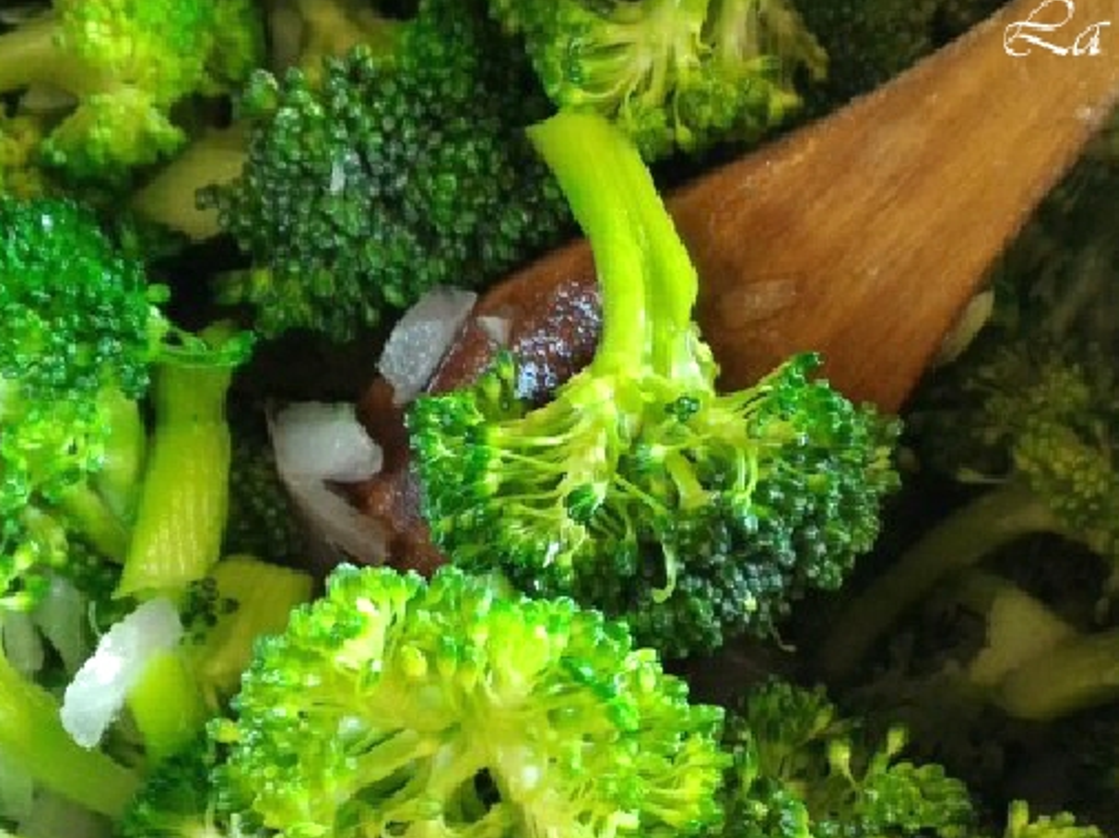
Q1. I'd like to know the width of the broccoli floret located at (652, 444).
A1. 0.056 m

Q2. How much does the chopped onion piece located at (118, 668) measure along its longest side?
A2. 0.018 m

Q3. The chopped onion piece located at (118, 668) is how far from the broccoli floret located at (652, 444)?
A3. 0.062 m

